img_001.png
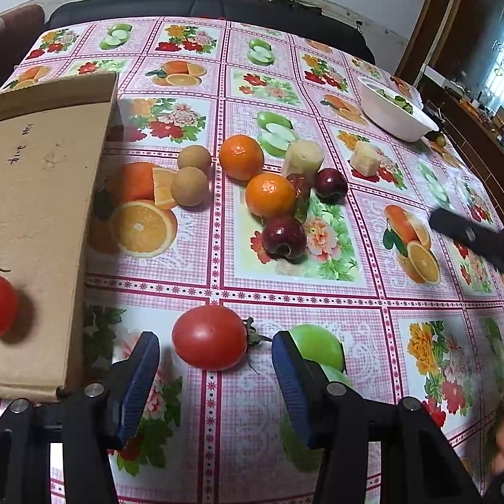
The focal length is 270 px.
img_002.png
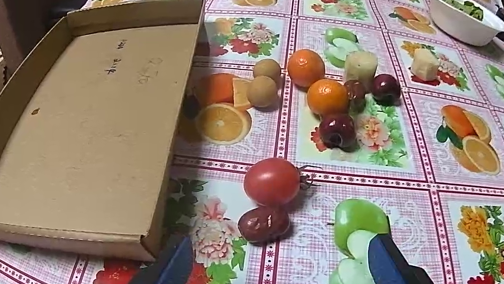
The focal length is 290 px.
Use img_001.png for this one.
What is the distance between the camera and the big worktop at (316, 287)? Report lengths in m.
roughly 0.167 m

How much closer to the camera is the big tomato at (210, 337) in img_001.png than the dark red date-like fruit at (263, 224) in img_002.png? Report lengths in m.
0.053 m

